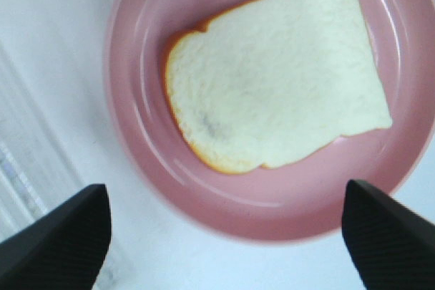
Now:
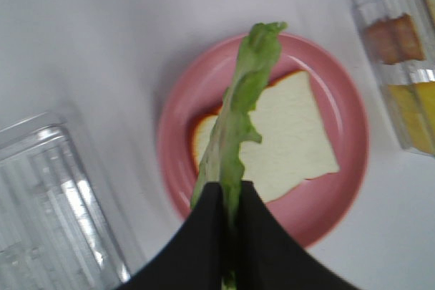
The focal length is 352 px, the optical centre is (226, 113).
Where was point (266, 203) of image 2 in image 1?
[278, 167]
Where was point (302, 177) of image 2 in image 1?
[337, 134]
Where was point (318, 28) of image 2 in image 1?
out of view
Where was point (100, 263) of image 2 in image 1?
hidden
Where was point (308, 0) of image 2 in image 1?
out of view
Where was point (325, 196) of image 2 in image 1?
[366, 161]
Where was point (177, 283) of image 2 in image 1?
on the gripper
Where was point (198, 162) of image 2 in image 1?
[175, 105]
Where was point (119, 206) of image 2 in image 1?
[61, 165]
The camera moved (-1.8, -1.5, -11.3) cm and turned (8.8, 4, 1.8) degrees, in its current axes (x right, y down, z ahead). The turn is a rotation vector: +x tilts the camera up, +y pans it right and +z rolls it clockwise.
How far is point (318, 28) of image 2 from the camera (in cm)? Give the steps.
Match in image 1: out of view, so can't triangulate
Estimated depth ≈ 37.6 cm
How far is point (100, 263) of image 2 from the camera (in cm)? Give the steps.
Match in image 1: hidden, so can't triangulate
Estimated depth ≈ 30.4 cm
